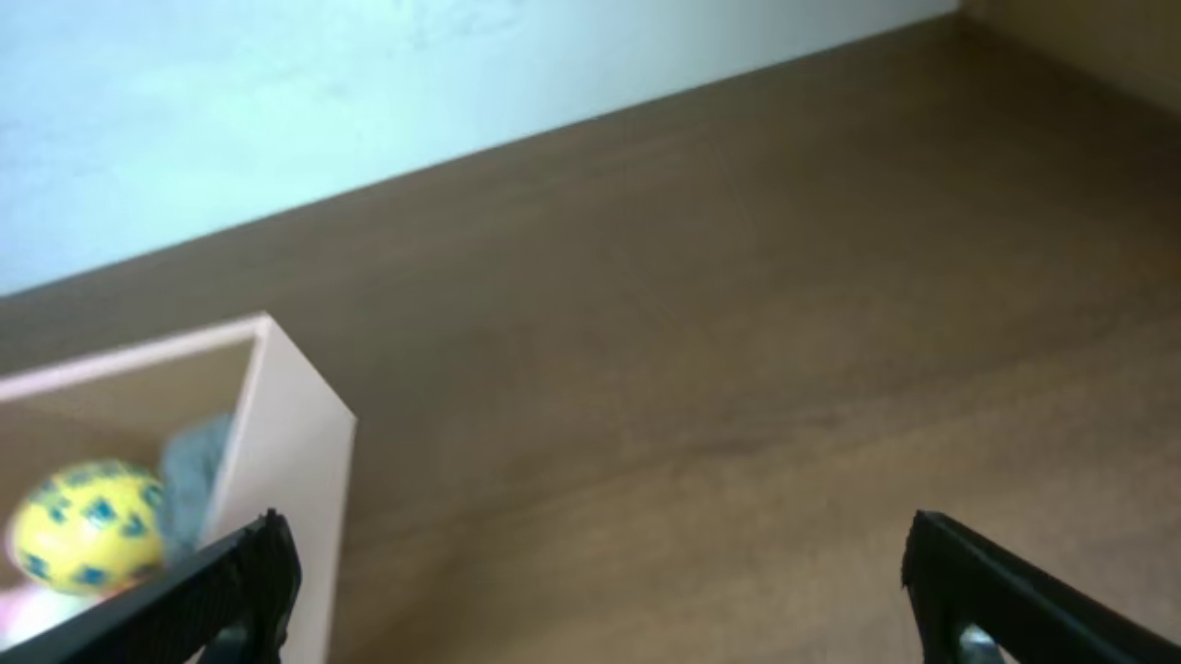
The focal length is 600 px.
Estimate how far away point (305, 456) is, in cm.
33.6
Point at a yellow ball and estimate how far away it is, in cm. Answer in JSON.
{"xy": [83, 532], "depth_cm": 29.0}
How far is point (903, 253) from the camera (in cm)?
42.5
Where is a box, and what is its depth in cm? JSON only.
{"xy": [96, 406], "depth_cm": 36.3}
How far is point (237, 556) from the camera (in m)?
0.082
